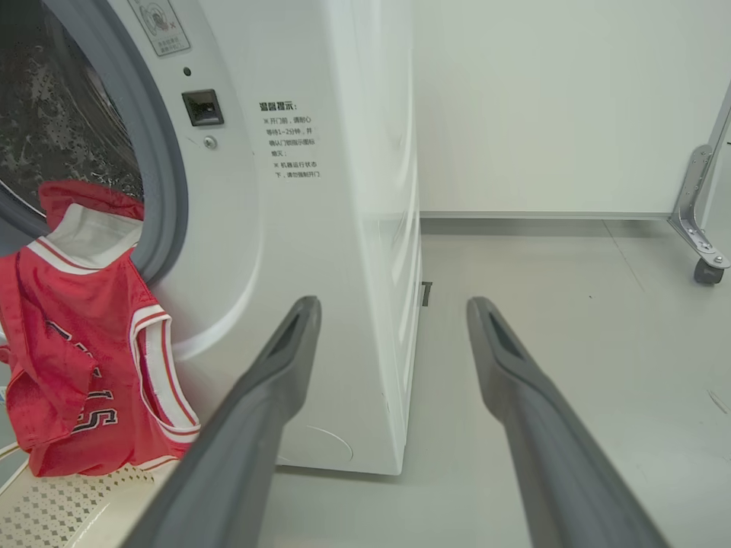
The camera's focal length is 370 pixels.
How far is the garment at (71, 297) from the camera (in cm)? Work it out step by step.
True span ≈ 33.5 cm
Edges: (42, 186), (116, 469)
Span in pixels = √((116 − 42)² + (469 − 186)²) = 293 px
Depth = focal length × true span ÷ span in pixels = 370 × 33.5 ÷ 293 = 42.3 cm
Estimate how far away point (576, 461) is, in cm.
6.4
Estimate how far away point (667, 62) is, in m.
0.647
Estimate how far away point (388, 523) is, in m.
0.452
